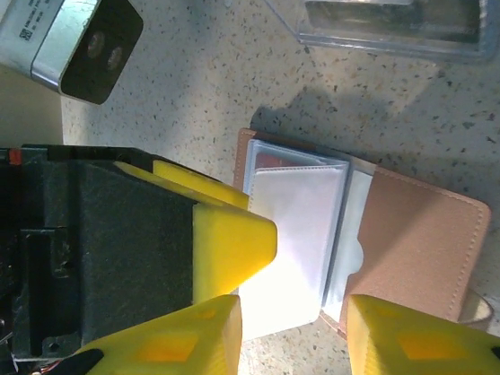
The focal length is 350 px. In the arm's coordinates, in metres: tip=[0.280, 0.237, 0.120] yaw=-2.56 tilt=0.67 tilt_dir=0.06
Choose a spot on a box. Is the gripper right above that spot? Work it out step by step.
Box: pixel (489, 9)
Where the gripper would land: (402, 231)
Offset right in the picture ≈ 0.032 m
Offset up in the picture ≈ 0.091 m
Picture right, in the arm's axes = (cos(yaw), sin(yaw)) = (cos(-2.56), sin(-2.56)) = (-0.836, -0.549)
Picture up, in the arm's axes = (-sin(yaw), cos(yaw)) = (0.549, -0.836)
Move = offset right × picture right + offset up × picture up = 0.032 × (-0.836, -0.549) + 0.091 × (0.549, -0.836) = (0.023, -0.094) m
Goal = tip + move = (0.280, 0.237) + (0.023, -0.094) = (0.303, 0.143) m
Length of the move = √(0.023² + (-0.094)²) = 0.097 m
Lined up (within 0.02 m)? 0.097 ≥ 0.02, so no
